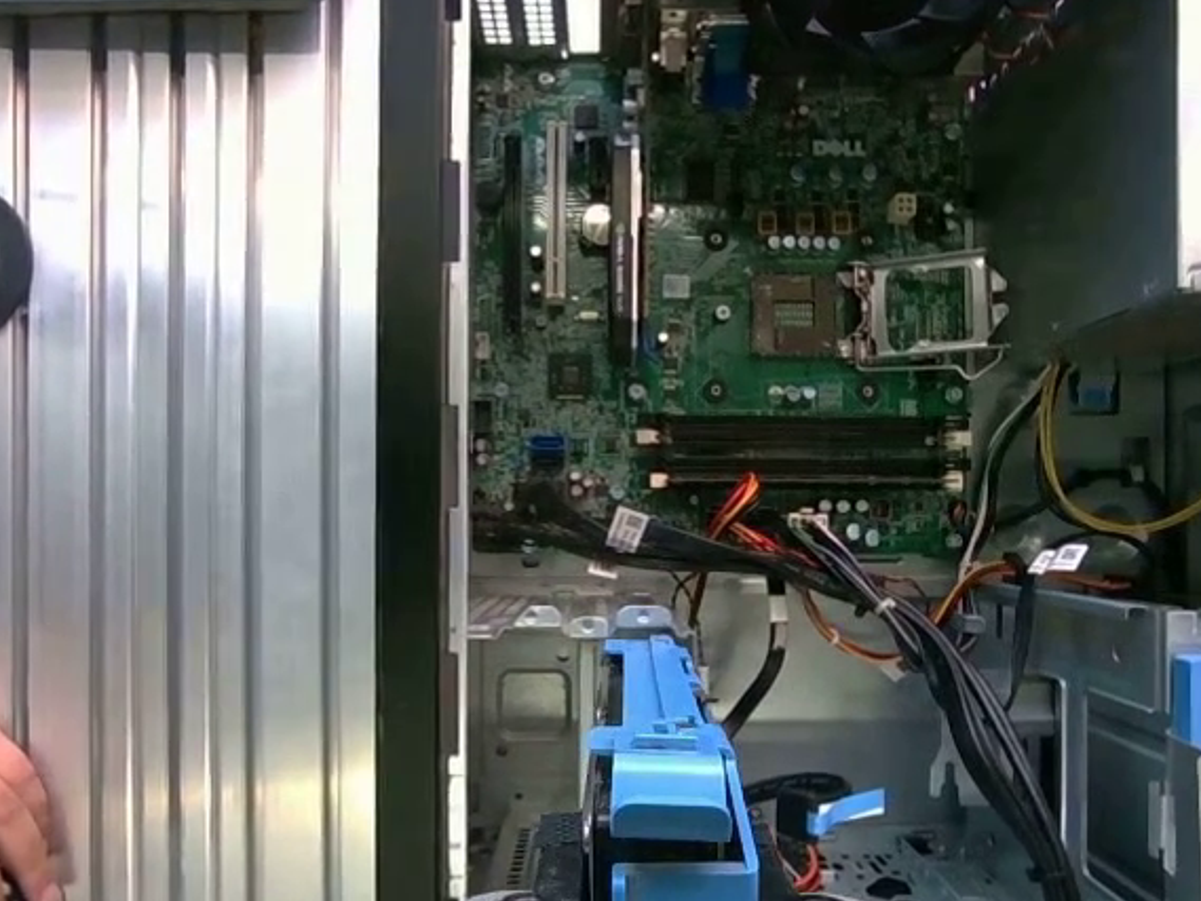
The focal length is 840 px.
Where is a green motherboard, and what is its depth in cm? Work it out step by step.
Pixel: (792, 182)
Opposite edges: (710, 509), (727, 95)
Size in pixels = √((727 − 710)² + (509 − 95)²) = 414 px
Real size ≈ 20.4 cm
Distance = focal length × real size / size in pixels = 840 × 20.4 / 414 = 41.4 cm
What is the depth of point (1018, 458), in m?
0.418
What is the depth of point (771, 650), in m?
0.364
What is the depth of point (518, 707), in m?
0.421
